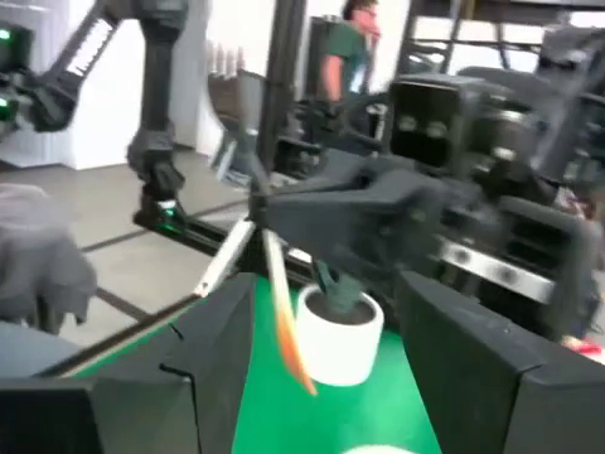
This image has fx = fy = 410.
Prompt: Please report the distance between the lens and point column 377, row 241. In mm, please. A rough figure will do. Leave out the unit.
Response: 182

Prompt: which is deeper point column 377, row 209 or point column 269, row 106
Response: point column 269, row 106

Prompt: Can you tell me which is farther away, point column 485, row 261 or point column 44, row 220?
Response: point column 44, row 220

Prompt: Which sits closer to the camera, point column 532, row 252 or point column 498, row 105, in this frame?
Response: point column 532, row 252

